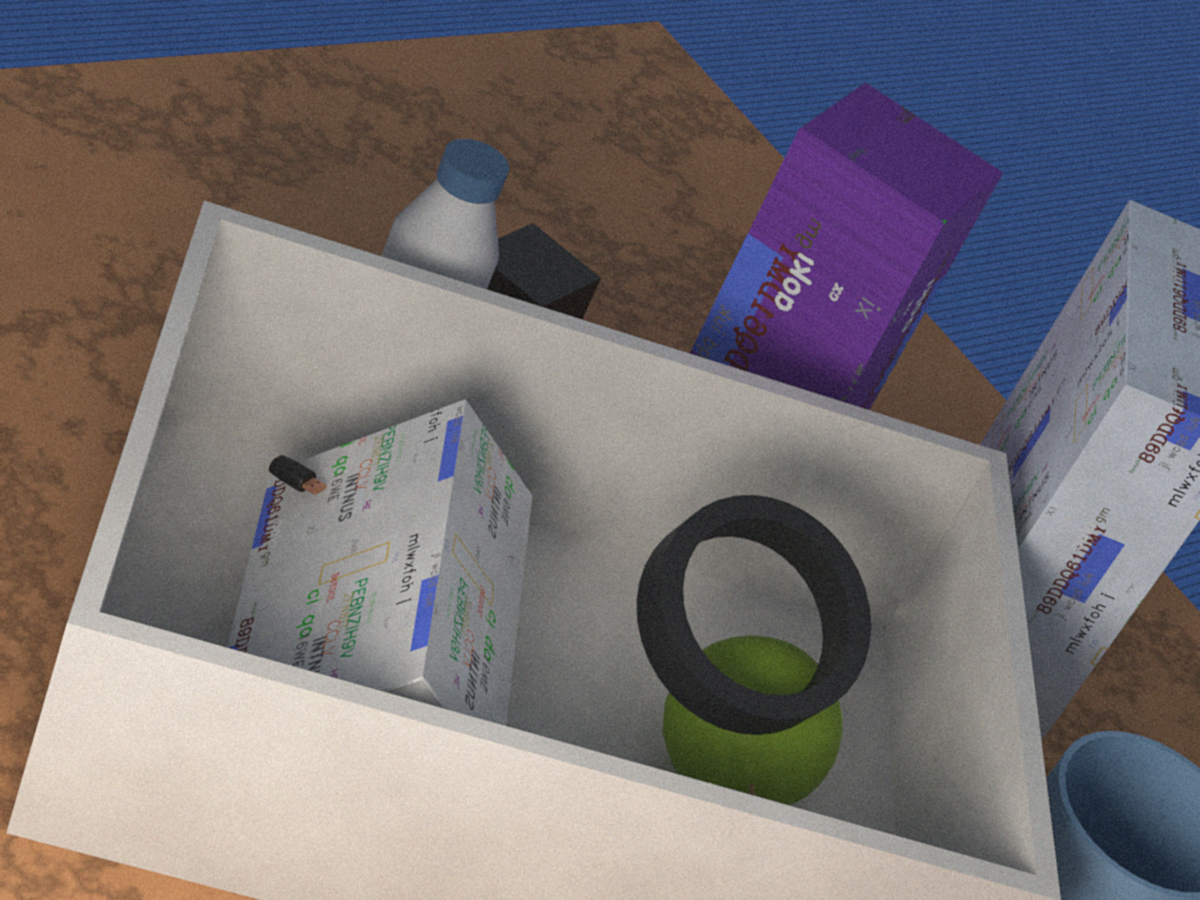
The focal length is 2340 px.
Quick one: depth of the plug at [295, 475]? A rough figure will do.
approximately 38 inches
Of the spot at pixel [544, 802] and the box at [1105, 448], which one is farther from the camera?
the box at [1105, 448]
If you measured straight from the plug at [295, 475] to the spot at pixel [430, 297] with a ruler, what would you get? A rough figure will do.
approximately 4 inches
Is the spot at pixel [831, 620] farther from the camera than the spot at pixel [286, 61], or is it the other way around?
the spot at pixel [286, 61]
How far does the spot at pixel [3, 10] lie from the point of view of this shot? A rough figure will do.
approximately 112 inches
the depth at the spot at pixel [430, 297]? A rough figure will do.
approximately 40 inches
Does the spot at pixel [522, 631] appear closer to the camera than the spot at pixel [539, 898] in this picture?
nope
Compute the norm of the vector from the box at [1105, 448] to the spot at pixel [831, 620]. A rough figure will do.
approximately 6 inches
